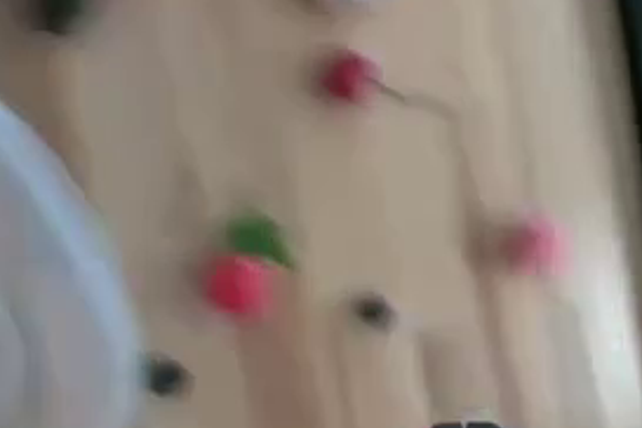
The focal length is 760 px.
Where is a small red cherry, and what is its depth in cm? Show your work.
Position in the image: (241, 273)
Edge pixels: (206, 282), (272, 291)
Size in the image = √((272 - 206)² + (291 - 282)²) = 67 px
Real size ≈ 2.8 cm
Depth = focal length × real size / size in the image = 760 × 2.8 / 67 = 31.8 cm
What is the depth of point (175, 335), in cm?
30.8
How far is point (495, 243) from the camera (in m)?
0.40
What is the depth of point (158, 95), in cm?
30.4
